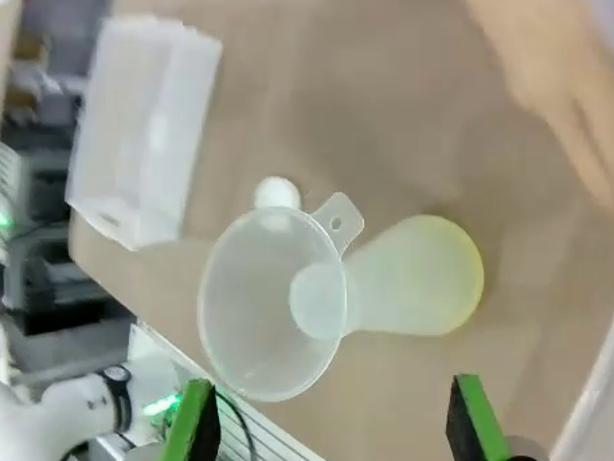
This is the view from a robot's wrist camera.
1. Determine the distance from the surface at column 435, row 457 to the flask at column 419, row 277. [cm]
Estimated: 17.6 cm.
2. Find the distance between the surface at column 235, row 171 and the camera. [cm]
About 56.8 cm.
3. What's the distance between the surface at column 235, row 171 and the surface at column 249, row 381 in cm?
The distance is about 34.9 cm.
4. how far away is the surface at column 575, row 252 from the surface at column 497, row 73
[cm]
My estimate is 16.1 cm.
